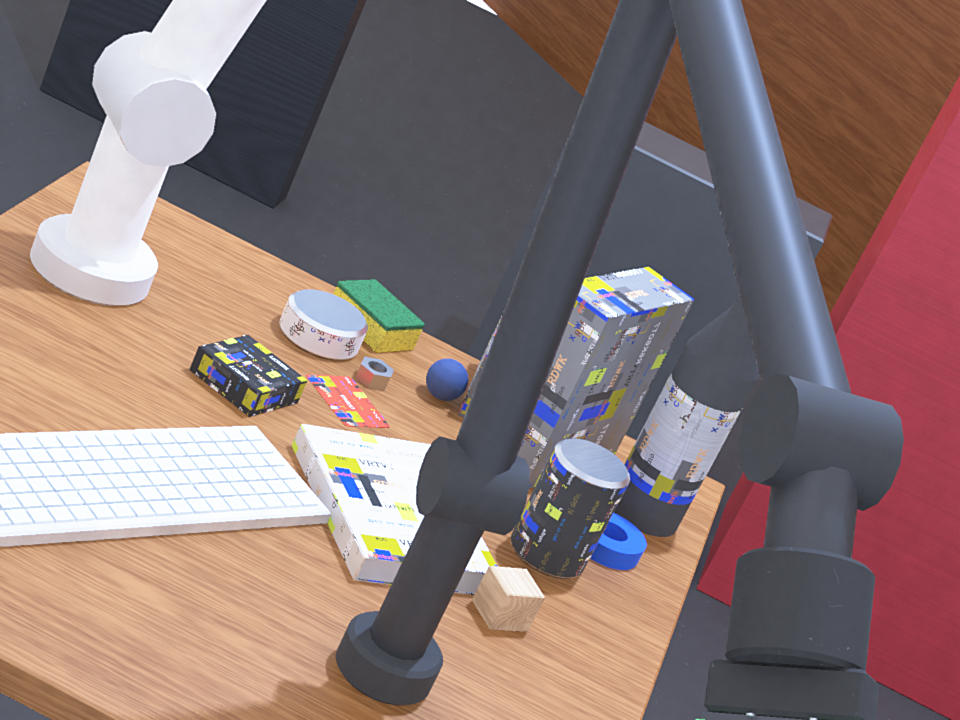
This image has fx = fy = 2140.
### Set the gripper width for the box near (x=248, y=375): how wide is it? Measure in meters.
About 0.1 metres

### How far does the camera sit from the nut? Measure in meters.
About 2.1 metres

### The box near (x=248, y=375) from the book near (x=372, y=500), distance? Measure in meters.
About 0.2 metres

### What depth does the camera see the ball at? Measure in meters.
About 2.1 metres

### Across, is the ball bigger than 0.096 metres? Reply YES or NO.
NO

